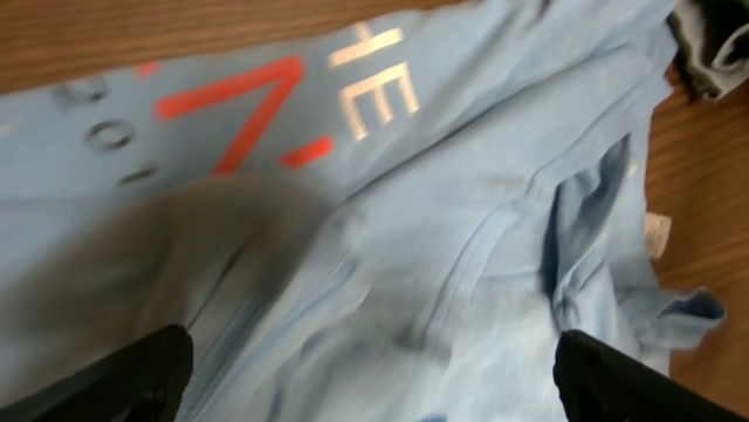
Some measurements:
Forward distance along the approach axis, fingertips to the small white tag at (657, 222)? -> around 13.7 cm
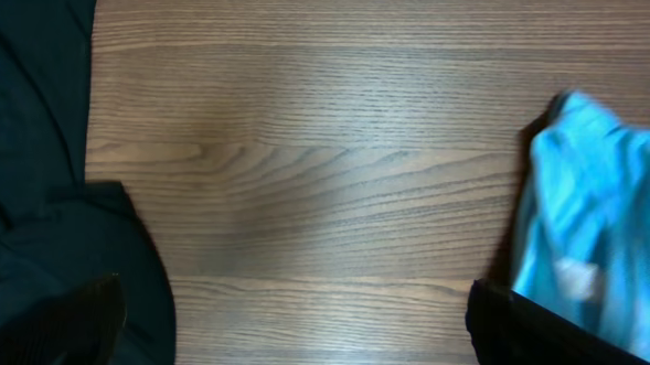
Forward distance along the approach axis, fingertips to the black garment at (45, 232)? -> around 18.7 cm
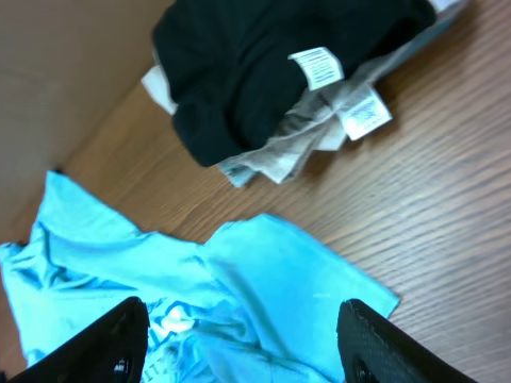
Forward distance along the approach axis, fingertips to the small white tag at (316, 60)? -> around 19.2 cm
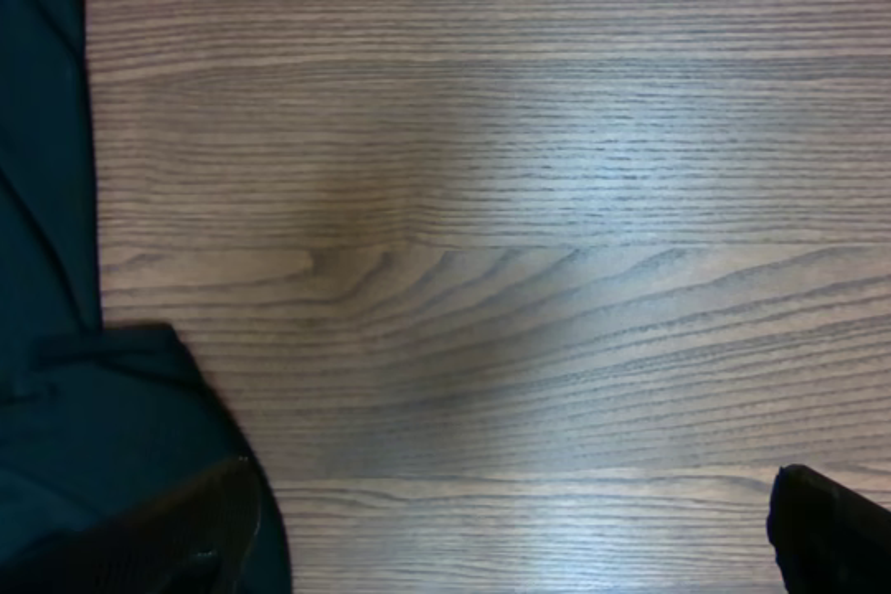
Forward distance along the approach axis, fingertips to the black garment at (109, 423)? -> around 13.9 cm
